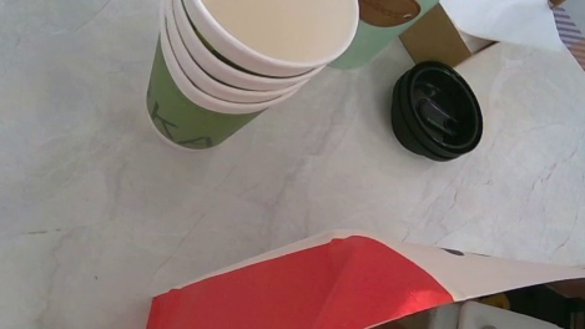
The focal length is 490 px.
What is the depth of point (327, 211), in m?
0.39
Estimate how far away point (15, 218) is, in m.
0.29
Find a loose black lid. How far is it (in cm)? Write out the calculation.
Location: (435, 110)
Edge pixels: (436, 61), (436, 160)
Apparent size = 160 - 61 = 99 px
True size ≈ 9.0 cm
Distance from the camera = focal length * true size / apparent size = 490 * 9.0 / 99 = 44.5 cm
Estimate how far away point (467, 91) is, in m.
0.45
